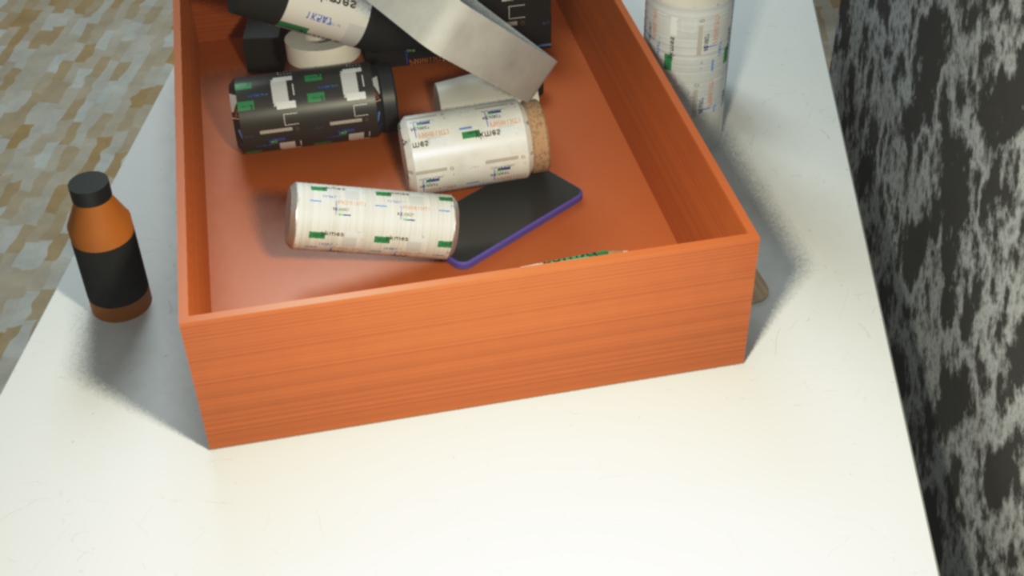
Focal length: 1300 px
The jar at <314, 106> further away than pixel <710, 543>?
Yes
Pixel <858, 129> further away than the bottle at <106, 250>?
Yes
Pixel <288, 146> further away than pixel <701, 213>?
Yes
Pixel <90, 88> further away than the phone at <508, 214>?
Yes
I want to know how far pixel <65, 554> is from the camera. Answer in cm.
About 85.9 centimeters
